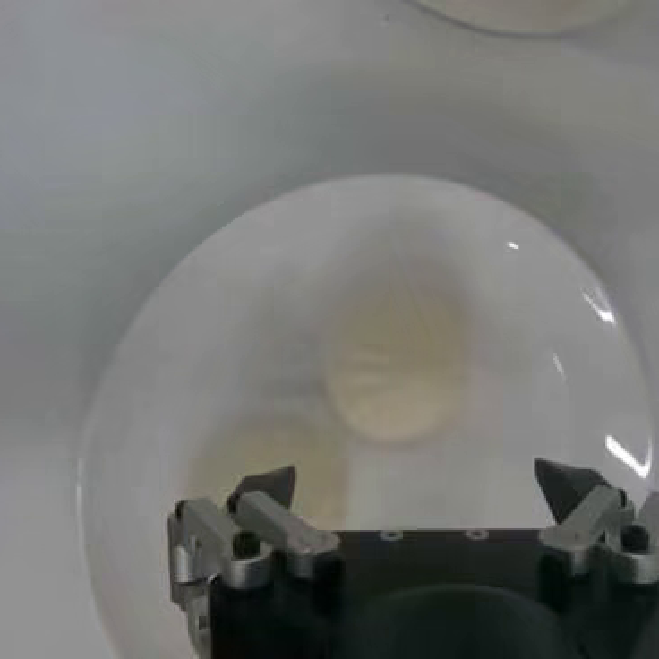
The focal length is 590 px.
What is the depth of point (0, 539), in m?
0.27
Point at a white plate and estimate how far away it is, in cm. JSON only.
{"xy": [212, 403], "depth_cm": 28.8}
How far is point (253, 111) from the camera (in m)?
0.30
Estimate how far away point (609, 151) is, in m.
0.36
